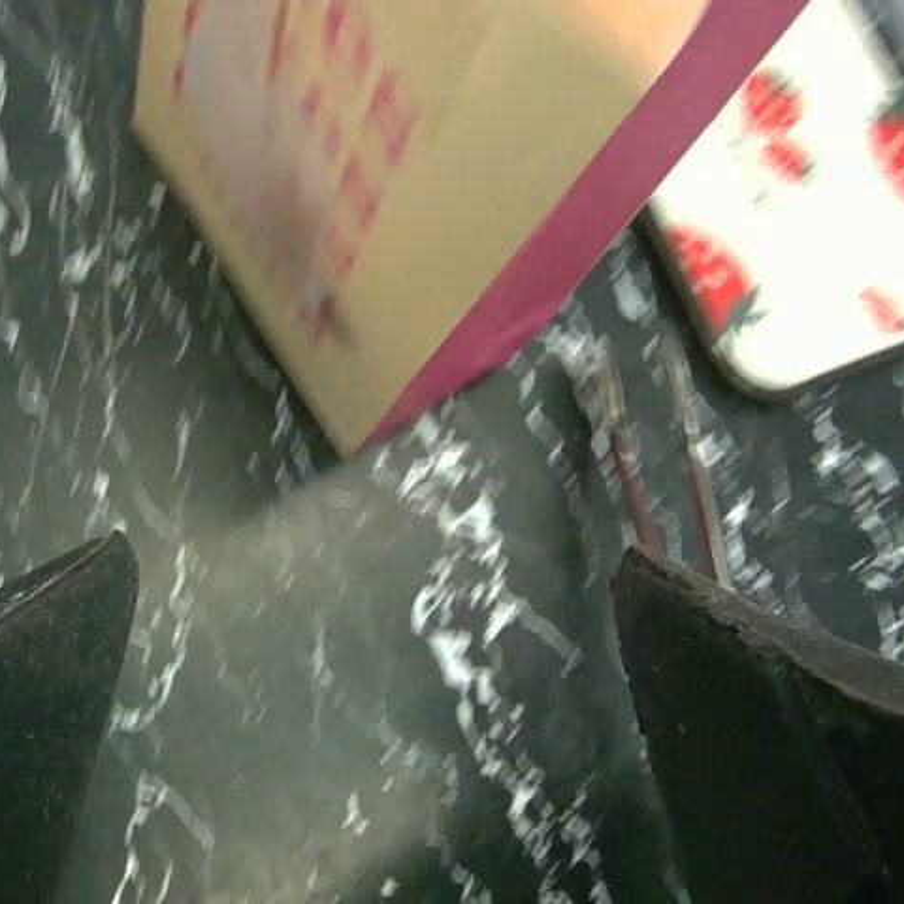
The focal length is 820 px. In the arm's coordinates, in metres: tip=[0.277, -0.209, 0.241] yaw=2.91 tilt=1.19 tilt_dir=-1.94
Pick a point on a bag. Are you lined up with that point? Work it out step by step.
Bag: pixel (415, 149)
Where the gripper would land, going straight down: (216, 647)
Gap right in the picture ≈ 0.018 m
Gap up in the picture ≈ 0.110 m
Picture right, in the arm's axes = (cos(yaw), sin(yaw)) = (cos(2.91), sin(2.91)) = (-0.973, 0.230)
Picture up, in the arm's axes = (-sin(yaw), cos(yaw)) = (-0.230, -0.973)
Move = gap right × picture right + gap up × picture up = 0.018 × (-0.973, 0.230) + 0.110 × (-0.230, -0.973) = (-0.043, -0.103) m
Target = tip + move = (0.277, -0.209) + (-0.043, -0.103) = (0.234, -0.312) m
Length of the move = √((-0.043)² + (-0.103)²) = 0.112 m
Lined up (within 0.02 m)? 0.112 ≥ 0.02, so no
